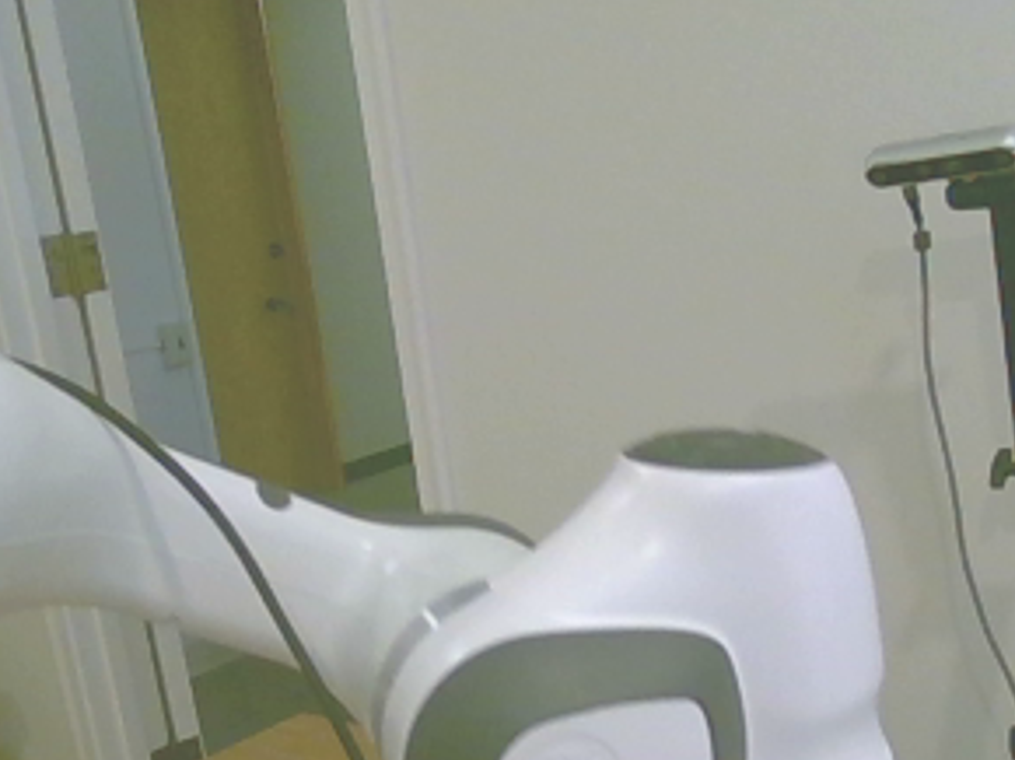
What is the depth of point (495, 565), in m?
0.487
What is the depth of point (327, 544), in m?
0.513
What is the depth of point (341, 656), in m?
0.521
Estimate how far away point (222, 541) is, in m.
0.494
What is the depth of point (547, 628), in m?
0.425
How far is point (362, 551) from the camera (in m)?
0.521
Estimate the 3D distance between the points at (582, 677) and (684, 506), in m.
0.065
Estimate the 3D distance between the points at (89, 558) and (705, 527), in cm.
20.5
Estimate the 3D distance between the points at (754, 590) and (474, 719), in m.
0.098
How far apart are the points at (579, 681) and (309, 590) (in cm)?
14.1
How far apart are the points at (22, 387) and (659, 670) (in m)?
0.205
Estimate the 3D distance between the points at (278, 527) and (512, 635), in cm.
12.3
